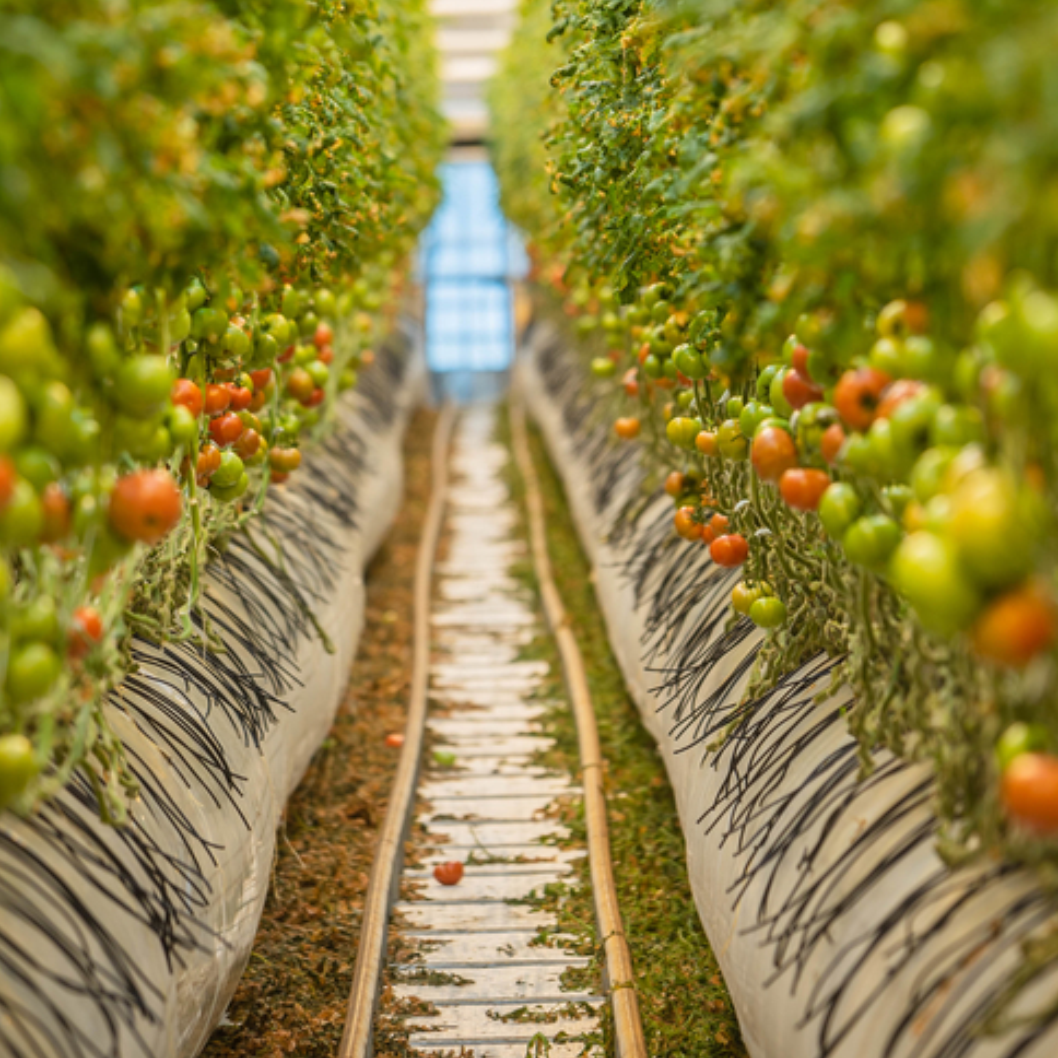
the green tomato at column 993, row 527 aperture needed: 7 centimetres.
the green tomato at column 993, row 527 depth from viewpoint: 104 centimetres.
